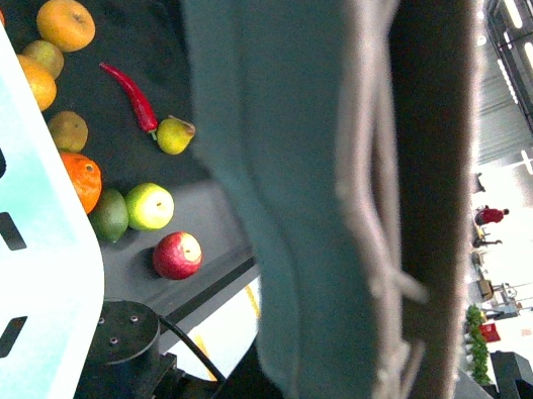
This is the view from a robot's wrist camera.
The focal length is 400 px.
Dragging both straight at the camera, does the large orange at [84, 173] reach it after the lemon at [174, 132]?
no
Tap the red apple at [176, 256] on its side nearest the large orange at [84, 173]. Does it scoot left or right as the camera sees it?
right
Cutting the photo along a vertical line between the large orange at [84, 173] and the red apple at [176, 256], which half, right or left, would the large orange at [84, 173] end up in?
left
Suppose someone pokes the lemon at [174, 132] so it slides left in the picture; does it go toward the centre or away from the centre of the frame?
away from the centre
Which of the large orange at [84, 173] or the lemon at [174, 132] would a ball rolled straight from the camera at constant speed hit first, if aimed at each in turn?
the large orange
